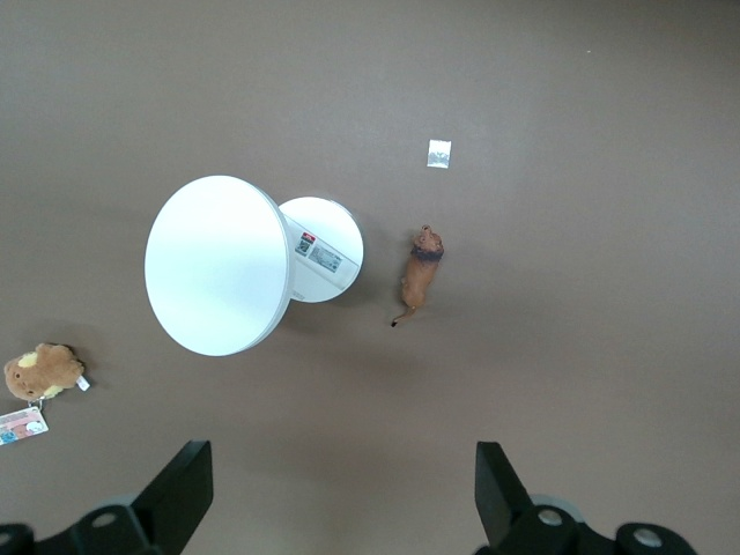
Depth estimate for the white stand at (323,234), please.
48.9cm.
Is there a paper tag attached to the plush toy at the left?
Yes, a printed tag
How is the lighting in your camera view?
Fairly even, with soft shadows
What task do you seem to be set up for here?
Possibly picking up or sorting small objects
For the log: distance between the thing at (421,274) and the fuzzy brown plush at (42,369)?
46.6cm.
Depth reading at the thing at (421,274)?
47.7cm.
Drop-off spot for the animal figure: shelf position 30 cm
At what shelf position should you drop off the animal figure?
The animal figure should go at the 30 cm shelf position.
